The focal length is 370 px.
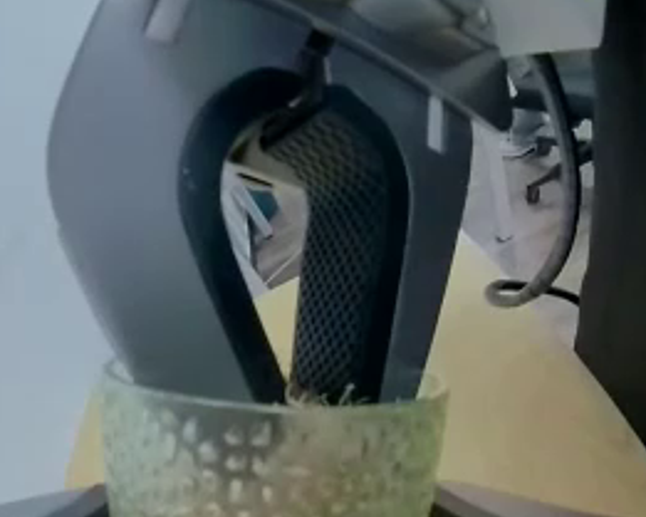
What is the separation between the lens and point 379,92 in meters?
0.10

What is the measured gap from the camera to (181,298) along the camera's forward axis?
0.236 feet

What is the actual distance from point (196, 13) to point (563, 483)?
0.34 metres

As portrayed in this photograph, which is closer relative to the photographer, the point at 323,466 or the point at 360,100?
the point at 323,466

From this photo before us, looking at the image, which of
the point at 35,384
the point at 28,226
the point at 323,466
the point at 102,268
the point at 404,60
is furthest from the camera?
the point at 28,226

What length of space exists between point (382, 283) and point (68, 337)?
64.5 cm

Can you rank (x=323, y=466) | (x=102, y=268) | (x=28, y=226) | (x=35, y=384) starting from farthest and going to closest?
(x=28, y=226) → (x=35, y=384) → (x=102, y=268) → (x=323, y=466)

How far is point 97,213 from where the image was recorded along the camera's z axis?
63 millimetres

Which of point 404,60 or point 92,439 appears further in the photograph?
point 92,439

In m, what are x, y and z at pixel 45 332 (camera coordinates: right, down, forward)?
(-0.450, 0.113, 0.498)

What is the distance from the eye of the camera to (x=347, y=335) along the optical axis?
0.328ft

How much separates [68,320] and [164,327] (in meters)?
0.65

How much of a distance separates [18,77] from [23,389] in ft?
2.60

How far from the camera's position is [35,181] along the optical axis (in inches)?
25.10

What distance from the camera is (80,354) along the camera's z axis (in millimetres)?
549

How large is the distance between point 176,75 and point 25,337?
590mm

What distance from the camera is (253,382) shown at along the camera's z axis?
8.0cm

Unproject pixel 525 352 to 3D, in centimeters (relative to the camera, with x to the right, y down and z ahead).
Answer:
(19.0, 8.2, 32.5)

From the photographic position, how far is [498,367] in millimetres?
325

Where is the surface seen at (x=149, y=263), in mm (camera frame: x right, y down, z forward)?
(-34, 0, 68)

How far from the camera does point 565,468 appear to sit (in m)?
0.24

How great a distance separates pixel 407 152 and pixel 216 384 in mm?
78

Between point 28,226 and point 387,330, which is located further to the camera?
point 28,226
